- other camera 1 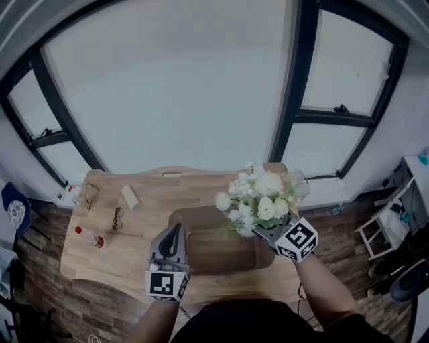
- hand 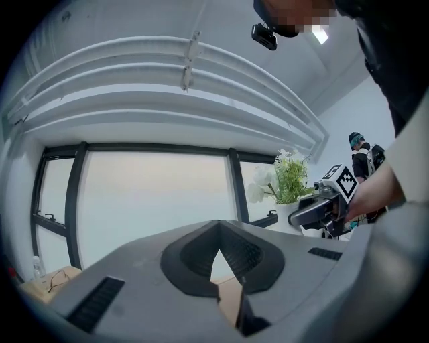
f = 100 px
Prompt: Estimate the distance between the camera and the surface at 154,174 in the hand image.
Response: 81.5 cm

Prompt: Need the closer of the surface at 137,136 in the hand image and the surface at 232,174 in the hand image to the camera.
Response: the surface at 137,136 in the hand image

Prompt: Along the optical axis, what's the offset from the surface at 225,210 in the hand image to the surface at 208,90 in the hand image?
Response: -29.2 cm

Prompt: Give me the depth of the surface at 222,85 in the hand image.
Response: 63.8 cm

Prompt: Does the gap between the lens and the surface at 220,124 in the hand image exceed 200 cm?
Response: no

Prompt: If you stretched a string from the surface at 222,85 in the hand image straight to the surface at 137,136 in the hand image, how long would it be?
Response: 81.9 cm

